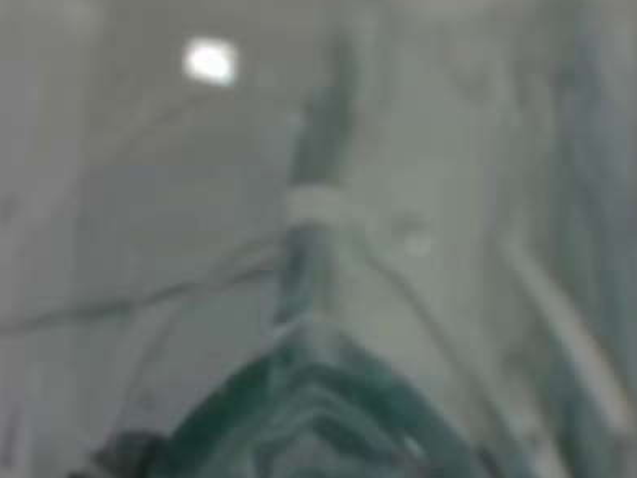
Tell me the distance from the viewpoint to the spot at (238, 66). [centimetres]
24.5cm
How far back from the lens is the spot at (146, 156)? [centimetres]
24.5cm
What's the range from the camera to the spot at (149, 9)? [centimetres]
24.0cm
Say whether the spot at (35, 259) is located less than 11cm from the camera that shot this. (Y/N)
N
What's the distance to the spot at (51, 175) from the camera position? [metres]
0.245m
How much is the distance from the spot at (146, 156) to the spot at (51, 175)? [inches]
0.9in
